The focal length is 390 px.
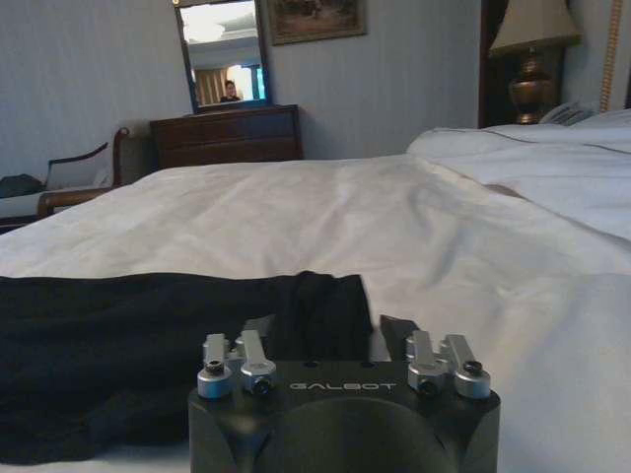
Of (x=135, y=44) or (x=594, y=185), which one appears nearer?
(x=594, y=185)

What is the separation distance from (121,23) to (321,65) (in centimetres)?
171.4

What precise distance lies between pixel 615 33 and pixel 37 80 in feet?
13.60

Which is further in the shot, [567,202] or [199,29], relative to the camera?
[199,29]

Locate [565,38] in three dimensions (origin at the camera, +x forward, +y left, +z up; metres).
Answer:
(1.910, -1.272, 0.999)

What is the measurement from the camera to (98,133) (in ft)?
11.44

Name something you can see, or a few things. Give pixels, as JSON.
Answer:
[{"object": "clothes", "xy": [315, 306]}]

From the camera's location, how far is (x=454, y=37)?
3222 mm

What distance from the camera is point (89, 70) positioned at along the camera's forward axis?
10.914 feet

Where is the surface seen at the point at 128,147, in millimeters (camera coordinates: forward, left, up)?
(2897, 1371, 690)

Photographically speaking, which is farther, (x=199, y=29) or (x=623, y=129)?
(x=199, y=29)

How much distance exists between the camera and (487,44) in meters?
3.09

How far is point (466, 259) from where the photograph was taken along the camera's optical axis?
1.466 feet

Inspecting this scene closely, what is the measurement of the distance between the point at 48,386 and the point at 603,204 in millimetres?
563

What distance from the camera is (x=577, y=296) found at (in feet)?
1.09

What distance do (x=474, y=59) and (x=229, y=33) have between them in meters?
2.09

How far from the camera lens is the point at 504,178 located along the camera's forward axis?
71.9 cm

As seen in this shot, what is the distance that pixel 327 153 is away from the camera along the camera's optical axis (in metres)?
3.51
